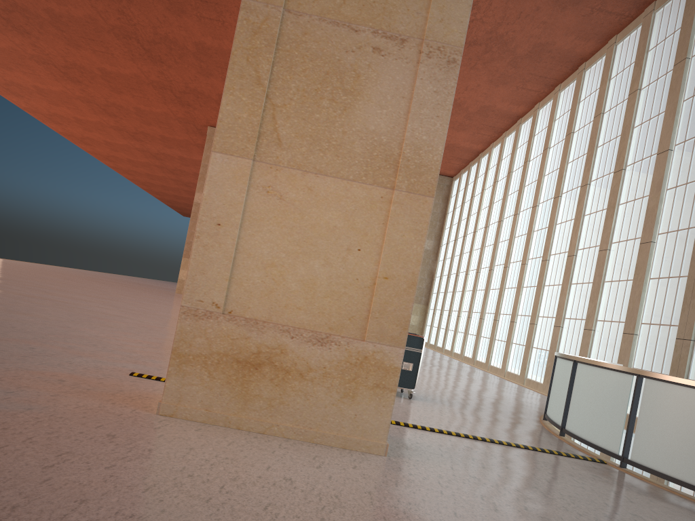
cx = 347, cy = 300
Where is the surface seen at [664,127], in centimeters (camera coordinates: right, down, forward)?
(1212, -660, 2295)

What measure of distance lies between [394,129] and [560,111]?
30552mm

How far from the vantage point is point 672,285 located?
67.9 ft

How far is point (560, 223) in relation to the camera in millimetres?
31575

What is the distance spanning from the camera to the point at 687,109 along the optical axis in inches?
864

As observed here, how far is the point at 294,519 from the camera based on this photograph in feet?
16.6

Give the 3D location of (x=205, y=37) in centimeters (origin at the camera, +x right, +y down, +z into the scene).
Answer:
(-924, -1705, 3904)

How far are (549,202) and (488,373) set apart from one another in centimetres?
1087

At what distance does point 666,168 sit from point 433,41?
1788cm

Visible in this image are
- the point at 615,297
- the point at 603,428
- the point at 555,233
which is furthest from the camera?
the point at 555,233

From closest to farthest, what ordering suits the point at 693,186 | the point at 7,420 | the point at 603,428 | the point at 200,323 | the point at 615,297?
the point at 7,420
the point at 200,323
the point at 603,428
the point at 693,186
the point at 615,297

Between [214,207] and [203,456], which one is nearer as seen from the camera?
[203,456]

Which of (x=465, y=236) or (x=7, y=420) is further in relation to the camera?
(x=465, y=236)

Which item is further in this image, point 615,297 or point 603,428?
point 615,297

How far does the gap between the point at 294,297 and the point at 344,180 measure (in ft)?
5.59

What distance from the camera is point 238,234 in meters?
7.95

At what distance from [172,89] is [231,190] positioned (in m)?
48.4

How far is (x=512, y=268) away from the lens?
3820 cm

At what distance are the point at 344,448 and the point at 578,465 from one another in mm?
4494

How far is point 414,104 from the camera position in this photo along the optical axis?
8.06 meters

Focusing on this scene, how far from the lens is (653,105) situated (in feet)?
80.1

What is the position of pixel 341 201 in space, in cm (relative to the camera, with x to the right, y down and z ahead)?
(-8, -131, 803)

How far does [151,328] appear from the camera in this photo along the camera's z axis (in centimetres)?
1911
